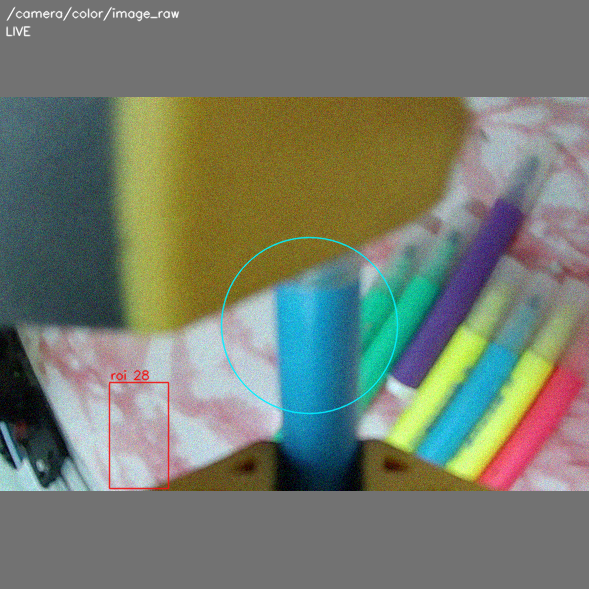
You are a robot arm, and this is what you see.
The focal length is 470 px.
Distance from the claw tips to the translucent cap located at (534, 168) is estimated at 0.163 meters.
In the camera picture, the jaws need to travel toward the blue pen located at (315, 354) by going up.
